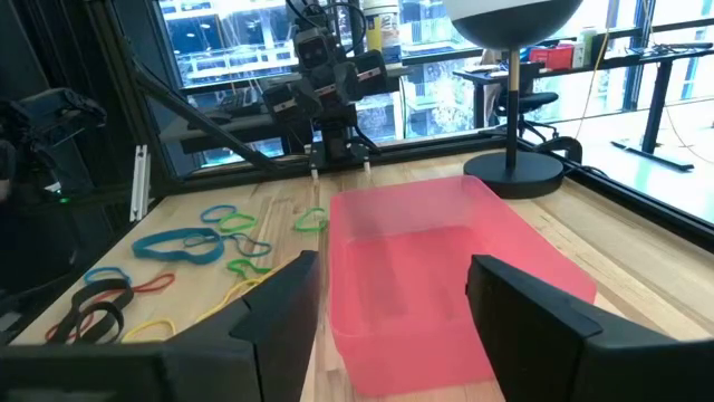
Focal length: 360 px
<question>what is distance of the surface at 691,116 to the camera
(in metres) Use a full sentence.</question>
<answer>Looking through the camera, the surface at 691,116 is about 3.02 metres away.</answer>
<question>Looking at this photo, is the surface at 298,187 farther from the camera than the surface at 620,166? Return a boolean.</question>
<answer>false</answer>
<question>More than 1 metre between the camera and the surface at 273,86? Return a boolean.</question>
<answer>false</answer>
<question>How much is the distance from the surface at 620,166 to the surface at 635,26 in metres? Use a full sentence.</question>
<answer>Between the surface at 620,166 and the surface at 635,26, the distance is 1.23 metres.</answer>
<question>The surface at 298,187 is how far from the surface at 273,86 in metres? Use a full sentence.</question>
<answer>The straight-line distance between the surface at 273,86 and the surface at 298,187 is 0.20 metres.</answer>
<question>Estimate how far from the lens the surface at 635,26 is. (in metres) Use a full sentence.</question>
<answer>From the lens, the surface at 635,26 is about 2.87 metres away.</answer>
